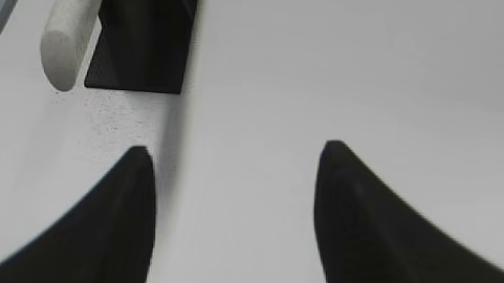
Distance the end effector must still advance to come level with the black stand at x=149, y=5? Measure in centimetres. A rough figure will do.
29 centimetres

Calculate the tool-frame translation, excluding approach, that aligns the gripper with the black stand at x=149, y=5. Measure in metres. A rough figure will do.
0.06 metres to the left, 0.04 metres down

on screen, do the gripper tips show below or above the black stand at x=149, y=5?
below

